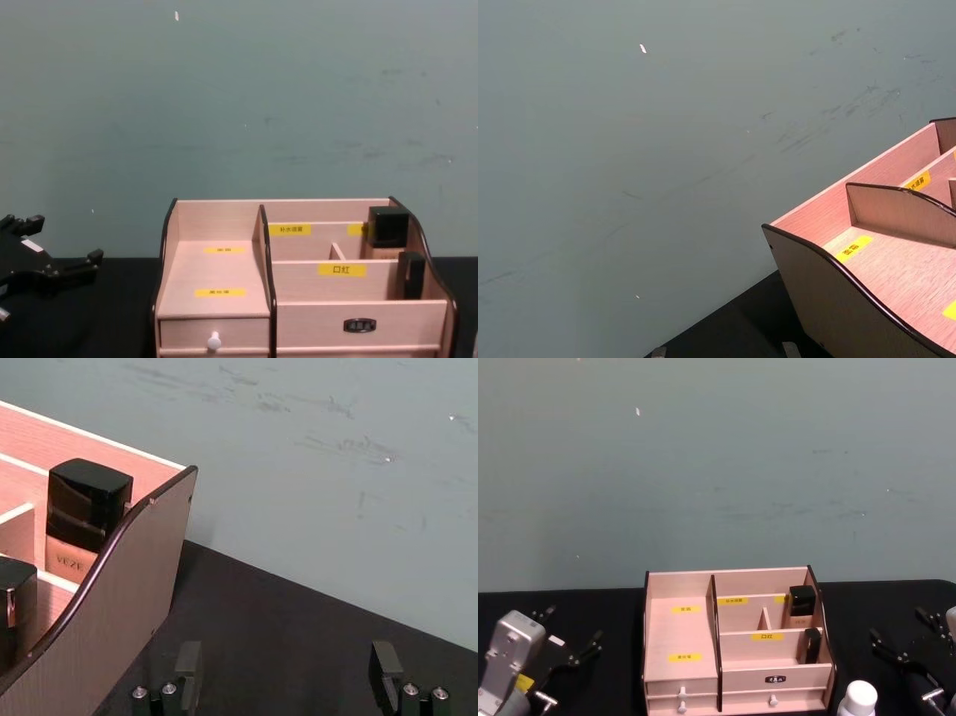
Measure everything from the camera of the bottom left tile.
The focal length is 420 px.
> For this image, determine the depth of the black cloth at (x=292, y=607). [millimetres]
Roughly 406 millimetres.
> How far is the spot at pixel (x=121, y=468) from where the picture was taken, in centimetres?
Roughly 30.3 centimetres.
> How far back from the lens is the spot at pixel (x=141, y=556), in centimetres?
Roughly 25.1 centimetres.
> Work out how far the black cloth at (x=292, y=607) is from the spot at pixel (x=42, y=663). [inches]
Roughly 10.2 inches.
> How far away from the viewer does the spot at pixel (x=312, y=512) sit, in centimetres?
Roughly 42.1 centimetres.
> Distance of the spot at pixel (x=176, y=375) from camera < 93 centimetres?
Yep.
